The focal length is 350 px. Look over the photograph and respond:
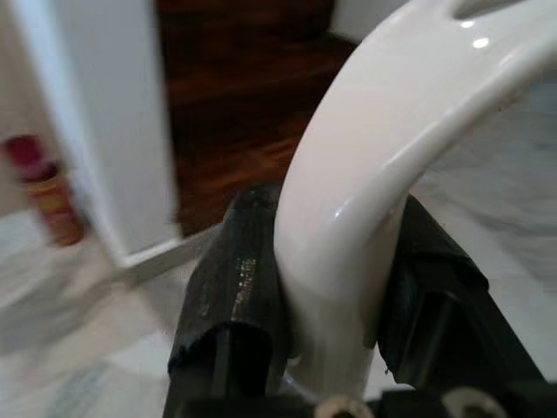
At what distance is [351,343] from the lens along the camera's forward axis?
68 millimetres

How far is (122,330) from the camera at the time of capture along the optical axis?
32.64 inches

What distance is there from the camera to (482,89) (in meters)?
0.07

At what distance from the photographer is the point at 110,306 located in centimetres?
86.6

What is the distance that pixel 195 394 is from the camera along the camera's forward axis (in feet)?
0.25

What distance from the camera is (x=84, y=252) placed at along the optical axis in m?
0.98

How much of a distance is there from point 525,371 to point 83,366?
91.6 cm

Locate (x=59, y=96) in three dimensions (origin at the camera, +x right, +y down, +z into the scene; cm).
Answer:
(-46.8, -23.6, 74.5)

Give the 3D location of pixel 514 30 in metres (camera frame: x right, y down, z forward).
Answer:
(0.046, -0.035, 0.069)

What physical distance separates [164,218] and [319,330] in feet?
2.74

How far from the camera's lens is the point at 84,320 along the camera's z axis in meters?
0.84

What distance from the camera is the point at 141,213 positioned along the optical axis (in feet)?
2.64

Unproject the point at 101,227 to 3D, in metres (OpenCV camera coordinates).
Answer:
(-0.478, 0.056, 0.942)

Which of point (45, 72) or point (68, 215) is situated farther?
point (68, 215)

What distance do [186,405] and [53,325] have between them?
0.95 metres

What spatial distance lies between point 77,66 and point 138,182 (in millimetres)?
275

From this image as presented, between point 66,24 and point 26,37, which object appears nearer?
point 66,24

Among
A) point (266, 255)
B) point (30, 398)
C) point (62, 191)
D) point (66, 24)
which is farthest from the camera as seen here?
point (62, 191)

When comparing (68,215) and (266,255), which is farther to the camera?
(68,215)

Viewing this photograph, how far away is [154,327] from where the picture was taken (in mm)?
838

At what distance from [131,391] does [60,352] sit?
7.64 inches

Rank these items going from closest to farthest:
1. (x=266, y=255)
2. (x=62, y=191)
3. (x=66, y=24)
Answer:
(x=266, y=255) → (x=66, y=24) → (x=62, y=191)

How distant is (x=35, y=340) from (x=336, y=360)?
3.200ft
